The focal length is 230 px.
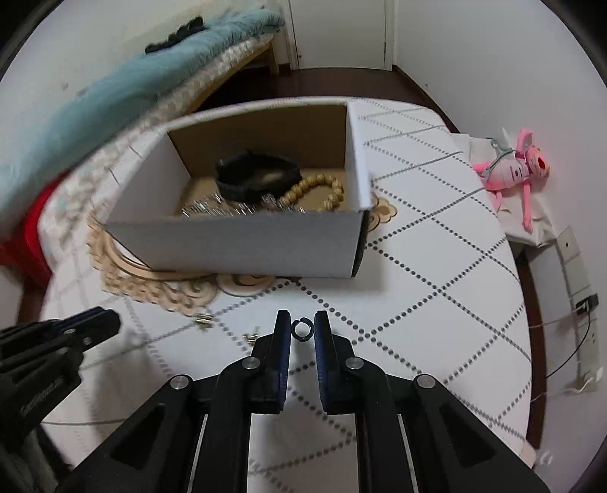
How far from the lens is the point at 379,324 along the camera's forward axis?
0.140m

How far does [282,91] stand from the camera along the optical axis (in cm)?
132.6

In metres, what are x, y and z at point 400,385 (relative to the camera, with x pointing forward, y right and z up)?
(0.064, 0.033, -0.042)

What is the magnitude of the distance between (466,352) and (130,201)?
0.890 feet

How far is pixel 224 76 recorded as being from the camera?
2.354 feet

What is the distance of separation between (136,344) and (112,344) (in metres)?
0.033

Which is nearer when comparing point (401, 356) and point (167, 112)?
point (401, 356)

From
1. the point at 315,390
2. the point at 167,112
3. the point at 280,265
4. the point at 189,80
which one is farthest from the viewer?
the point at 189,80

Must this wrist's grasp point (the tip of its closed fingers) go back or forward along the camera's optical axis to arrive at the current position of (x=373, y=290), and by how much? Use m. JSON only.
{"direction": "forward", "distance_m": 0.022}

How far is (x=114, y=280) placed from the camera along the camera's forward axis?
7.01 inches

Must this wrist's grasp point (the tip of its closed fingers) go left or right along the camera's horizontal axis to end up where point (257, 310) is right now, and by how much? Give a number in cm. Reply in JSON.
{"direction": "left", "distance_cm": 3.1}

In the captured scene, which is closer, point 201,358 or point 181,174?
point 201,358

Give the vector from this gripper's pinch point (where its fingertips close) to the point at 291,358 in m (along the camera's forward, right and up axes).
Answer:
(0.006, -0.007, -0.026)

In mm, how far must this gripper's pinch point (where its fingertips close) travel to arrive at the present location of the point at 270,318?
30

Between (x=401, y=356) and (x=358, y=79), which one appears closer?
(x=401, y=356)

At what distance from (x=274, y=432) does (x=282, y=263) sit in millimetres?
108

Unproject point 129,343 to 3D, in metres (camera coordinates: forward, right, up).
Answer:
(0.146, -0.144, -0.071)

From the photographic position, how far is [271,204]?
0.181m

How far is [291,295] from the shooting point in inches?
6.15

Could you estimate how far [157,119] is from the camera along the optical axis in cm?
42.0

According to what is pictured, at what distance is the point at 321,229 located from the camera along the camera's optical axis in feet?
0.362

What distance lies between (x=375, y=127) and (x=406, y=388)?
28.2cm

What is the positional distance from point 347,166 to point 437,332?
148mm

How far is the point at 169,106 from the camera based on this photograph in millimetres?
450

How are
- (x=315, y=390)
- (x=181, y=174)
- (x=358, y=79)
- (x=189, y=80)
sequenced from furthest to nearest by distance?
(x=358, y=79) → (x=189, y=80) → (x=181, y=174) → (x=315, y=390)

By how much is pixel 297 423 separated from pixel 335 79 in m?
1.950

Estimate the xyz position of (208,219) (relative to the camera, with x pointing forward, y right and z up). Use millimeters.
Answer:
(109, -46, 19)
